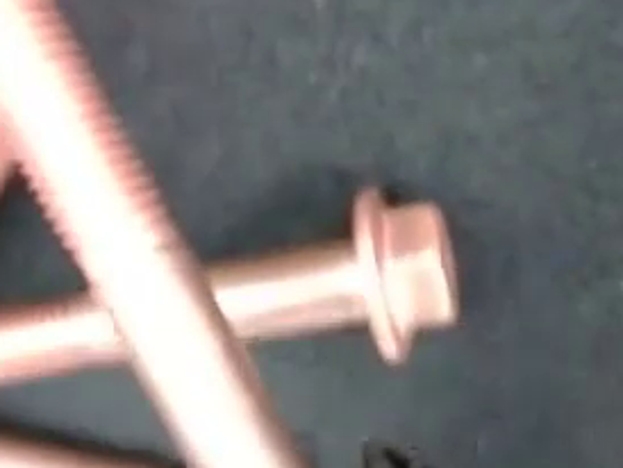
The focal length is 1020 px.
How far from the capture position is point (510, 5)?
123mm

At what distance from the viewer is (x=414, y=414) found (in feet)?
0.556

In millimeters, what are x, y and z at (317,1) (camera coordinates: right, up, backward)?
(1, 27, -126)

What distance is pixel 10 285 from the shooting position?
0.529 feet

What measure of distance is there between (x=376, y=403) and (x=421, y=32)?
0.220ft

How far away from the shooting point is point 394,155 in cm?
13.8

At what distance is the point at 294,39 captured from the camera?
0.130m

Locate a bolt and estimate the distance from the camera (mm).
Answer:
(126,251), 112 mm

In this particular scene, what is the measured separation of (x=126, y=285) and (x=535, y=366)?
74mm

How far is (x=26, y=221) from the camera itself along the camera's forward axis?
0.154 metres

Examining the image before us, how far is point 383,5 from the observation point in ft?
0.411

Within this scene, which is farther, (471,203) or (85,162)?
(471,203)

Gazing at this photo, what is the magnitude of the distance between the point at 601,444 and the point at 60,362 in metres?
0.088

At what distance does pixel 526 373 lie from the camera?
16.1cm

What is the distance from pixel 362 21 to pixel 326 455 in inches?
3.24

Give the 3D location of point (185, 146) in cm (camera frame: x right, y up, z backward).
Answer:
(-1.7, 1.1, -14.2)

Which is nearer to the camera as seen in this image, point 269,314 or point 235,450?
point 235,450

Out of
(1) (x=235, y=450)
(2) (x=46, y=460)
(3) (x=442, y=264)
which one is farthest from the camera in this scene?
(2) (x=46, y=460)
